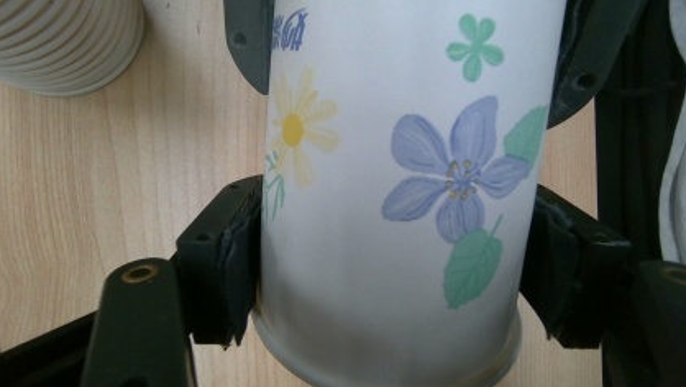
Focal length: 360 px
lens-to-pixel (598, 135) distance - 0.198 m
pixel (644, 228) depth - 0.202 m
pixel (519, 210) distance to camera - 0.060 m
